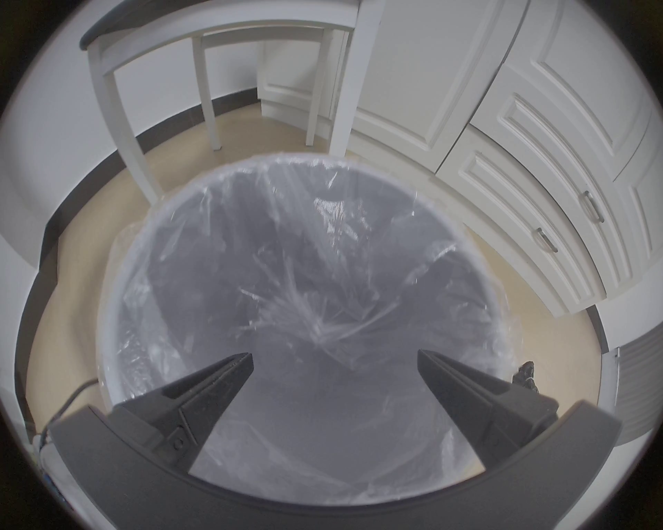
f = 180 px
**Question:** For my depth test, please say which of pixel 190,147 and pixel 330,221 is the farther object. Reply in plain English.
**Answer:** pixel 190,147

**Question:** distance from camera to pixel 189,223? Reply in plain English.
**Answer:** 93 mm, roughly.

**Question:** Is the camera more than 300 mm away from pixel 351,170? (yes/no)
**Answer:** No.

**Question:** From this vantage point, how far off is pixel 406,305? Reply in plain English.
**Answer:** Roughly 137 mm from the viewpoint.

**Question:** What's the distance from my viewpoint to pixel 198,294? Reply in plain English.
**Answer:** It's roughly 110 mm from the lens.

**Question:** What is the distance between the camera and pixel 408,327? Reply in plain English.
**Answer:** Roughly 136 mm from the viewpoint.

